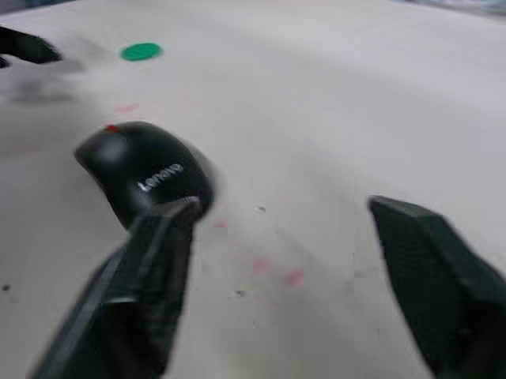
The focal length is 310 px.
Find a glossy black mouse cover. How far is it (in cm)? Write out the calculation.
Pixel: (143, 167)
Opposite edges: (108, 200), (186, 147)
Span in the image = √((186 − 108)² + (200 − 147)²) = 94 px
Physical span ≈ 5.9 cm
Depth = focal length × physical span ÷ span in the image = 310 × 5.9 ÷ 94 = 19.5 cm
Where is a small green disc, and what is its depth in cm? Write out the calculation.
Pixel: (139, 51)
Opposite edges: (120, 54), (161, 48)
Span in the image = √((161 − 120)² + (54 − 48)²) = 41 px
Physical span ≈ 5.3 cm
Depth = focal length × physical span ÷ span in the image = 310 × 5.3 ÷ 41 = 40.1 cm
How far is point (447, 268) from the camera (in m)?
0.062
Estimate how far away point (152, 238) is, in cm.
6.8
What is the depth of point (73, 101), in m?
0.311
